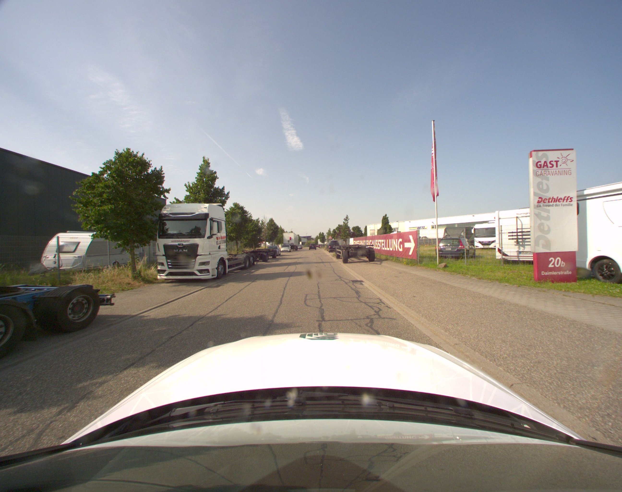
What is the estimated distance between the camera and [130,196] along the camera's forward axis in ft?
32.9

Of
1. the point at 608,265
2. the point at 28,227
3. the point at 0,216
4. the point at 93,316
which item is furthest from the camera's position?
the point at 28,227

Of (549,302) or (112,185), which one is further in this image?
(112,185)

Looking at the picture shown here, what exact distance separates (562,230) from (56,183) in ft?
106

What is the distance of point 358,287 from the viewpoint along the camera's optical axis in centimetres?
825

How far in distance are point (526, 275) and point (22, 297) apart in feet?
43.1

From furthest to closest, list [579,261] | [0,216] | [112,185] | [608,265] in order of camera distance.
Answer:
1. [0,216]
2. [112,185]
3. [579,261]
4. [608,265]

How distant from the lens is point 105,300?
5.42 m

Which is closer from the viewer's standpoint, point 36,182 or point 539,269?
point 539,269

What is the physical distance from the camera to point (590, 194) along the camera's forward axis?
6984 mm

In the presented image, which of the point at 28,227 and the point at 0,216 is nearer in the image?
the point at 0,216

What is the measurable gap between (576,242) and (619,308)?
13.7ft

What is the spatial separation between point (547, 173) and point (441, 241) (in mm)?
6011

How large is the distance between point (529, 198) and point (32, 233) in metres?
30.1

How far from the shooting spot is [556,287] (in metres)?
6.25

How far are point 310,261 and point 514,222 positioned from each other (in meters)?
14.4

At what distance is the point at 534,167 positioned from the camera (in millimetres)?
7031

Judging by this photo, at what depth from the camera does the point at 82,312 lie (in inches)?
190

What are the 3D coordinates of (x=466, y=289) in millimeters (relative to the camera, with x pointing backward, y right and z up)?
(-6757, 4391, -1292)

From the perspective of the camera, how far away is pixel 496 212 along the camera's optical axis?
11776 millimetres

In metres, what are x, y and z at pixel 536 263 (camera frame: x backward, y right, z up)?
(-7.05, 6.70, -0.58)

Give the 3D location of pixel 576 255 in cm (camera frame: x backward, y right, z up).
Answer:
(-750, 840, -34)

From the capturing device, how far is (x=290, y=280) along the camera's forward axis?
10095 millimetres
